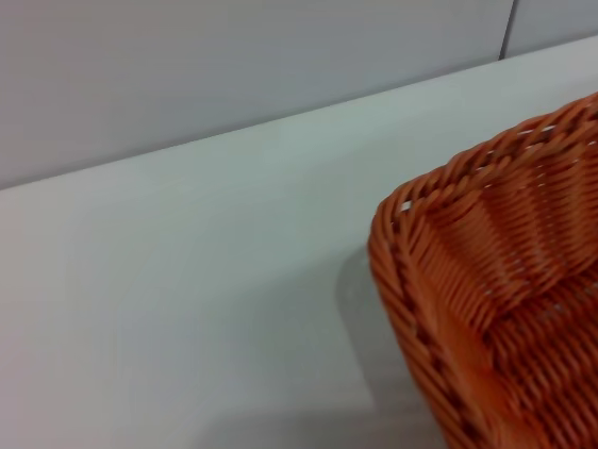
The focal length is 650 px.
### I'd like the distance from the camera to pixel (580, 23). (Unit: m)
0.475 m.

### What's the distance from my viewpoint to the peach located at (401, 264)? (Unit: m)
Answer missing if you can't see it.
missing

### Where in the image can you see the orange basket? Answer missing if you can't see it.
(510, 289)

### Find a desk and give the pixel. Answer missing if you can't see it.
(169, 320)

